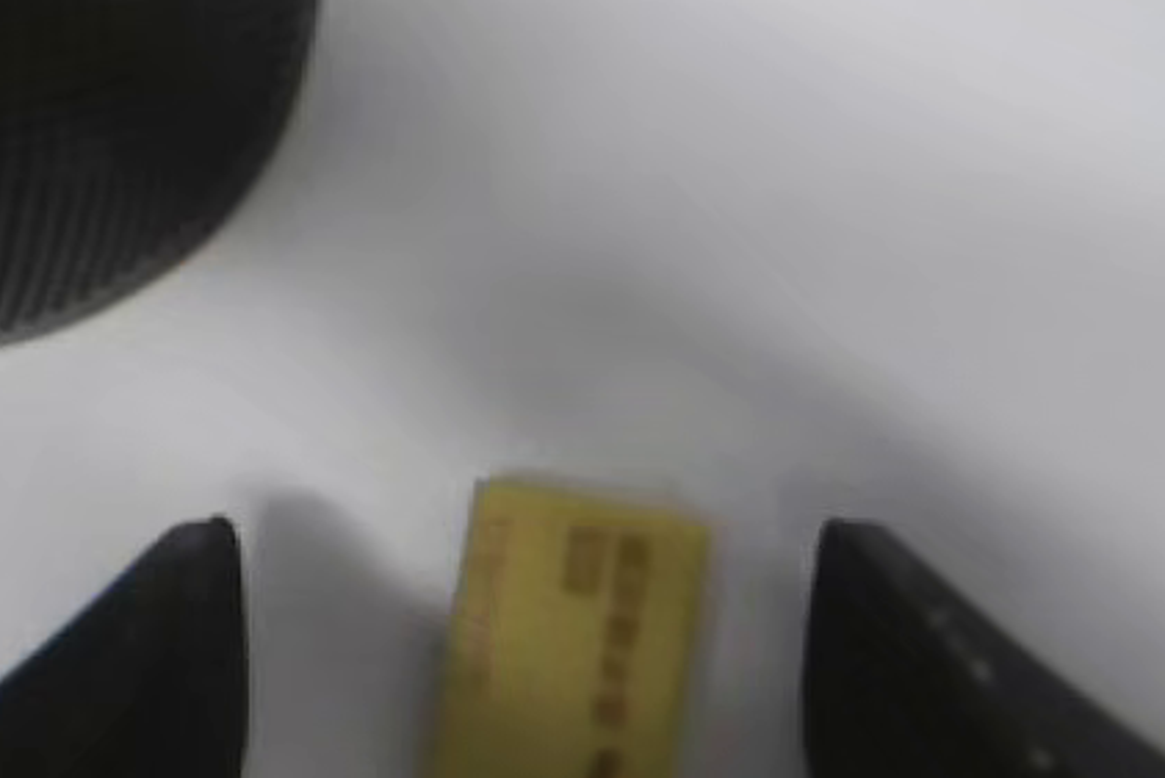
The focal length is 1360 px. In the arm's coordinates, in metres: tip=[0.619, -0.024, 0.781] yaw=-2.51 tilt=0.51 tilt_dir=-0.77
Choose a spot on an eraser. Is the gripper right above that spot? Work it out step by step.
Eraser: pixel (565, 688)
Spot straight below the gripper: (515, 615)
Gap right in the image ≈ 0.004 m
Gap up in the image ≈ -0.006 m
Image right, in the arm's axes = (cos(yaw), sin(yaw)) = (cos(-2.51), sin(-2.51)) = (-0.807, -0.590)
Image up, in the arm's axes = (-sin(yaw), cos(yaw)) = (0.590, -0.807)
Move = gap right · image right + gap up · image up = 0.004 · (-0.807, -0.590) + (-0.006) · (0.590, -0.807) = (-0.007, 0.002) m
Goal = tip + move = (0.619, -0.024) + (-0.007, 0.002) = (0.612, -0.022) m
Distance to move = √((-0.007)² + 0.002²) = 0.007 m
Lined up (within 0.02 m)? 0.007 < 0.02, so yes
